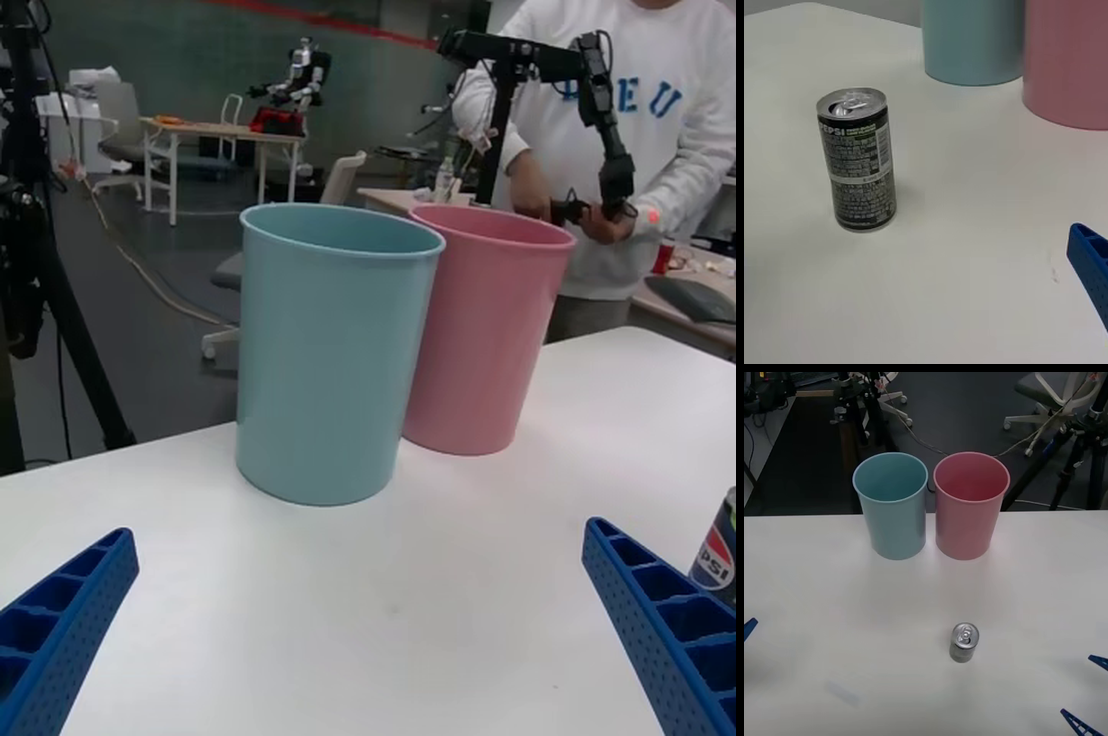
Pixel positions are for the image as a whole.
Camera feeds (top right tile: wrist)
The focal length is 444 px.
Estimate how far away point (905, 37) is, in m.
0.804
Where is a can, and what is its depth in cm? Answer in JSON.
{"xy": [857, 157], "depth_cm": 31.8}
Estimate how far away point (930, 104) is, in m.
0.550
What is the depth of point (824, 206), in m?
0.382
